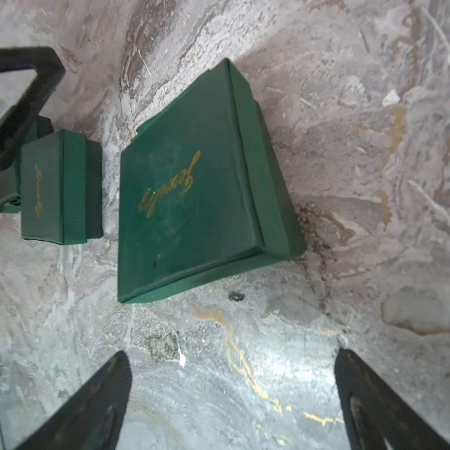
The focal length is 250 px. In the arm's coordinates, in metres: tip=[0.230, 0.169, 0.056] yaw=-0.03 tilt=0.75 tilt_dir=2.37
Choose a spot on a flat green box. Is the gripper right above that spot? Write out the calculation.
Flat green box: at (195, 186)
Where the gripper would land: (288, 325)
Gap right in the picture ≈ -0.023 m
Gap up in the picture ≈ 0.065 m
Picture right, in the arm's axes = (cos(yaw), sin(yaw)) = (cos(-0.03), sin(-0.03)) = (1.000, -0.030)
Picture up, in the arm's axes = (-sin(yaw), cos(yaw)) = (0.030, 1.000)
Move = gap right × picture right + gap up × picture up = -0.023 × (1.000, -0.030) + 0.065 × (0.030, 1.000) = (-0.021, 0.066) m
Target = tip + move = (0.230, 0.169) + (-0.021, 0.066) = (0.209, 0.235) m
Distance to move = √((-0.021)² + 0.066²) = 0.069 m
Lined up (within 0.02 m)? 0.069 ≥ 0.02, so no
